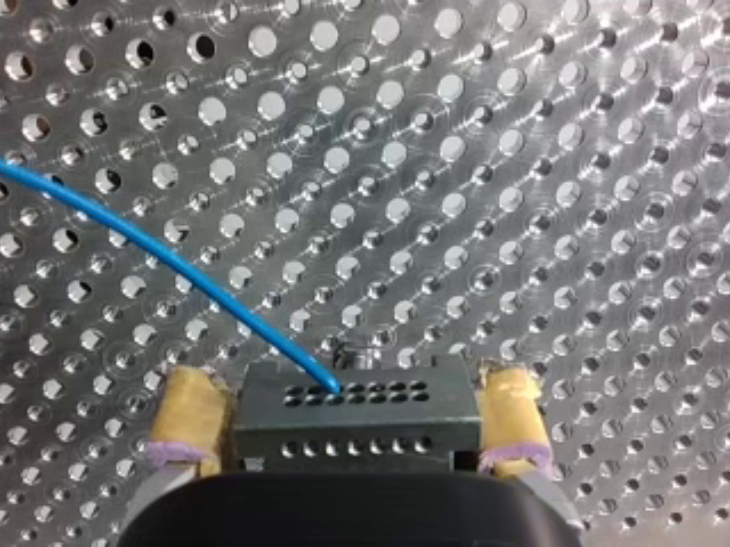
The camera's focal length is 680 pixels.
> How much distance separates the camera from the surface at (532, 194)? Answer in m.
Along the camera's viewing axis, the surface at (532, 194) is 0.249 metres out.
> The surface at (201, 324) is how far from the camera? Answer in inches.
The depth of the surface at (201, 324) is 10.3 inches.
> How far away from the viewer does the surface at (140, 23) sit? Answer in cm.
In this image, the depth of the surface at (140, 23) is roughly 22.0 centimetres.
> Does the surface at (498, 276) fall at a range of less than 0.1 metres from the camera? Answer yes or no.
no
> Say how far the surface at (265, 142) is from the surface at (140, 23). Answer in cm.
Straight-line distance, the surface at (265, 142) to the surface at (140, 23): 5.4 centimetres.
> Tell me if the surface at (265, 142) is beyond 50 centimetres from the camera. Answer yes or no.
no
